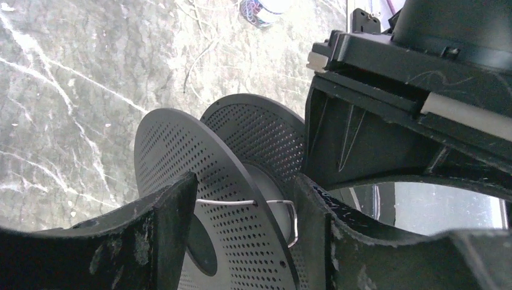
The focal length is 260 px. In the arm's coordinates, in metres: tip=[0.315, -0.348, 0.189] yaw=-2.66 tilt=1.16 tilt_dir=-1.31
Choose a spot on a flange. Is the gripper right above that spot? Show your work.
Flange: pixel (255, 124)
Where the gripper would land: (183, 190)
Offset right in the picture ≈ 0.022 m
Offset up in the picture ≈ 0.044 m
Picture right, in the arm's axes = (cos(yaw), sin(yaw)) = (cos(-2.66), sin(-2.66)) = (-0.886, -0.463)
Picture up, in the arm's axes = (-sin(yaw), cos(yaw)) = (0.463, -0.886)
Move = offset right × picture right + offset up × picture up = 0.022 × (-0.886, -0.463) + 0.044 × (0.463, -0.886) = (0.001, -0.049) m
Target = tip + move = (0.315, -0.348) + (0.001, -0.049) = (0.316, -0.397) m
Length of the move = √(0.001² + (-0.049)²) = 0.049 m
Lined up (within 0.02 m)? 0.049 ≥ 0.02, so no
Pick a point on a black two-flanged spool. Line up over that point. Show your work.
Black two-flanged spool: pixel (239, 256)
Where the gripper would land: (183, 190)
Offset right in the picture ≈ -0.001 m
Offset up in the picture ≈ -0.043 m
Picture right, in the arm's axes = (cos(yaw), sin(yaw)) = (cos(-2.66), sin(-2.66)) = (-0.886, -0.463)
Picture up, in the arm's axes = (-sin(yaw), cos(yaw)) = (0.463, -0.886)
Move = offset right × picture right + offset up × picture up = -0.001 × (-0.886, -0.463) + (-0.043) × (0.463, -0.886) = (-0.019, 0.039) m
Target = tip + move = (0.315, -0.348) + (-0.019, 0.039) = (0.296, -0.309) m
Length of the move = √((-0.019)² + 0.039²) = 0.043 m
Lined up already (within 0.02 m)? 0.043 ≥ 0.02, so no
